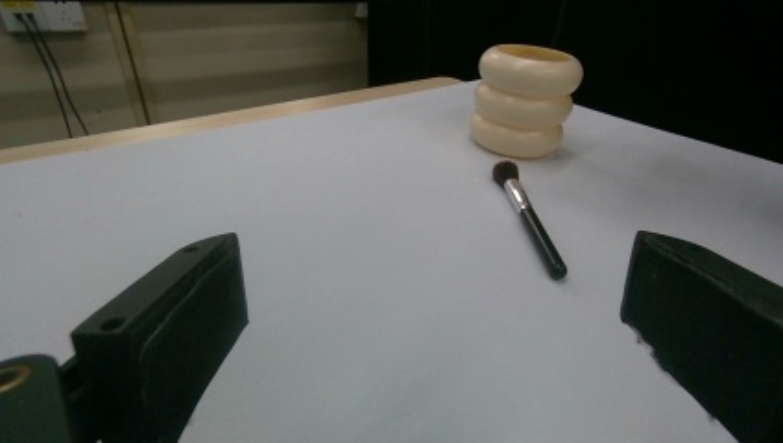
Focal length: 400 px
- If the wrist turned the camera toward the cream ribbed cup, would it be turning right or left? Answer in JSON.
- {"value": "right"}
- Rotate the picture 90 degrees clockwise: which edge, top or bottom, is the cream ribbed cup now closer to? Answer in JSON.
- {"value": "bottom"}
